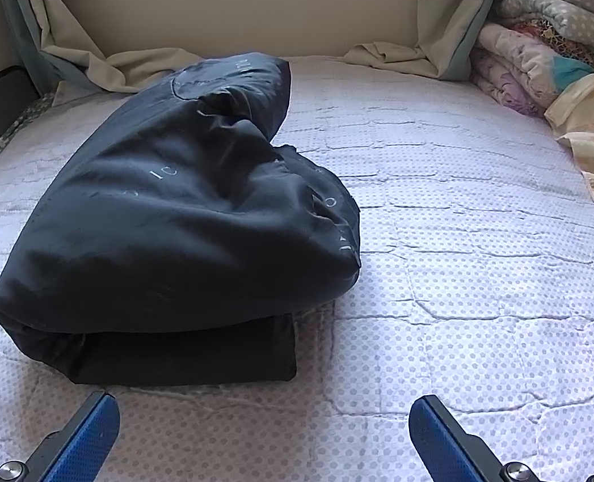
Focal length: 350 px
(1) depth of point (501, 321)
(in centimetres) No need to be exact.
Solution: 23 centimetres
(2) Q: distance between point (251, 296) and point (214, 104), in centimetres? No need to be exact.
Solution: 13 centimetres
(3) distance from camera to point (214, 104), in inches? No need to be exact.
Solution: 8 inches
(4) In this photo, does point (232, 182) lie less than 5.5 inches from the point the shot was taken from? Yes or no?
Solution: No
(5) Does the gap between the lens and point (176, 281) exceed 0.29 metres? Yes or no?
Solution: No
